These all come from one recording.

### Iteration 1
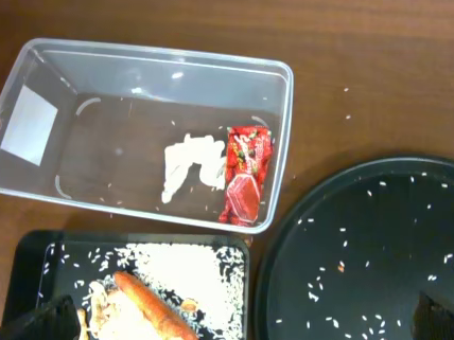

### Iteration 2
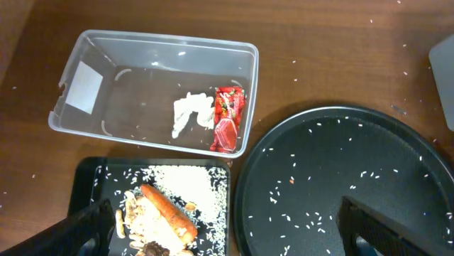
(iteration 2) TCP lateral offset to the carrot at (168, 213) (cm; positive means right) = -10
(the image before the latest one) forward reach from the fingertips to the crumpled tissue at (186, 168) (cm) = 34
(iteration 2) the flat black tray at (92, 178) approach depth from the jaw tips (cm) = 27
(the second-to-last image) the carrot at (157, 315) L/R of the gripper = left
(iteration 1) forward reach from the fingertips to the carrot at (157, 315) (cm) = 21
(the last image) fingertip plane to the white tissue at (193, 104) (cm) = 36
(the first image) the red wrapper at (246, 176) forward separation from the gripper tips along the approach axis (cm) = 31
